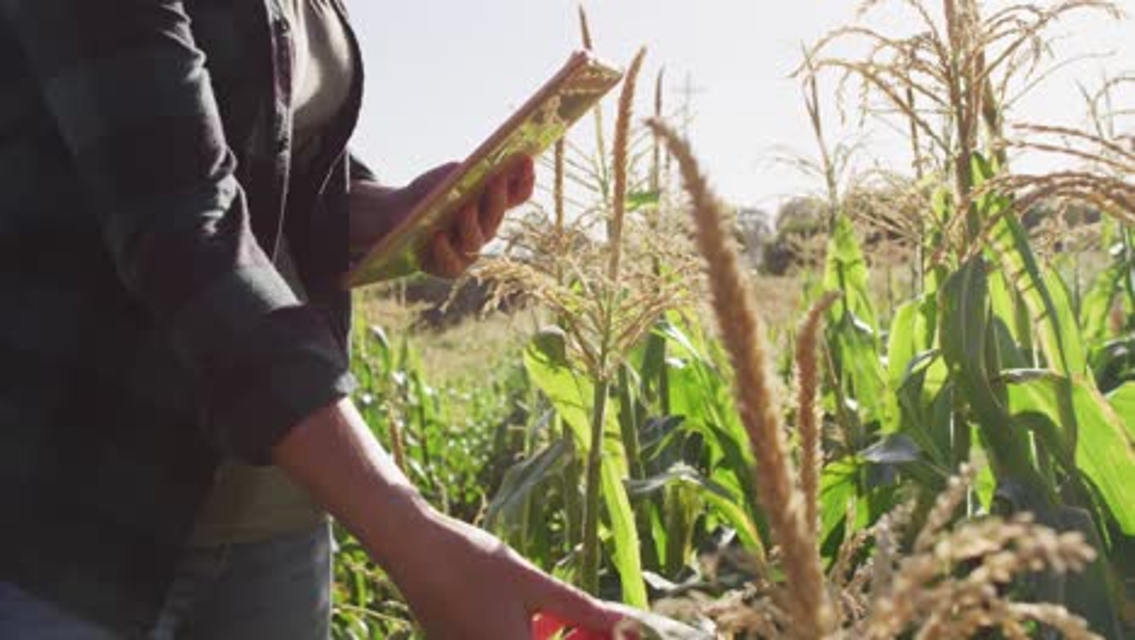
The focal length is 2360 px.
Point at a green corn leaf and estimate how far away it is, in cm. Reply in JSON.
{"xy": [612, 452], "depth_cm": 243.7}
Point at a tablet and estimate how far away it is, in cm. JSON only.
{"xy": [486, 163], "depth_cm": 169.1}
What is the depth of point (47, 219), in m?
1.521
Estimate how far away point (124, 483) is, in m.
1.536
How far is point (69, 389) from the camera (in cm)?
153.2
